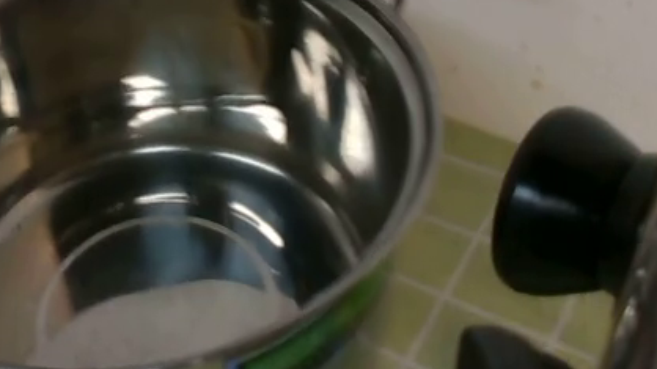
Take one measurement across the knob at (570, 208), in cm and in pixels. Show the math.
Actual size ≈ 3.6 cm
Opposite edges: (540, 296), (602, 120)
Size in pixels = √((602 − 540)² + (296 − 120)²) = 187 px
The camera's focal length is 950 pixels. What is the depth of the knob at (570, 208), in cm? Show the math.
Distance from the camera = focal length × actual size / size in pixels = 950 × 3.6 / 187 = 18.3 cm
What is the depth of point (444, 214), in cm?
47.9
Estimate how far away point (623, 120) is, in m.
0.458
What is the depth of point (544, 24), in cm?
44.8
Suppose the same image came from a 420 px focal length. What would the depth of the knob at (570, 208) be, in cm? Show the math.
Distance from the camera = focal length × actual size / size in pixels = 420 × 3.6 / 187 = 8.1 cm
